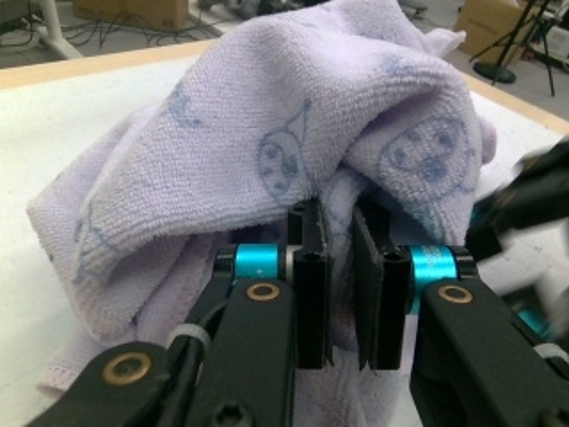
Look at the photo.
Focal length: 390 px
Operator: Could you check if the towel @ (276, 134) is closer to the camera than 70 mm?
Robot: Nope.
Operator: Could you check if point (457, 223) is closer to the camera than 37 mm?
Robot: Nope.
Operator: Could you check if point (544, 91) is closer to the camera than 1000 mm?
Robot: Nope.
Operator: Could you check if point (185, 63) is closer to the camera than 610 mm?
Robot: Yep.
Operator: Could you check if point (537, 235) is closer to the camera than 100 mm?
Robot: Nope.
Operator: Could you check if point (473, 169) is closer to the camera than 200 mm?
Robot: Yep.
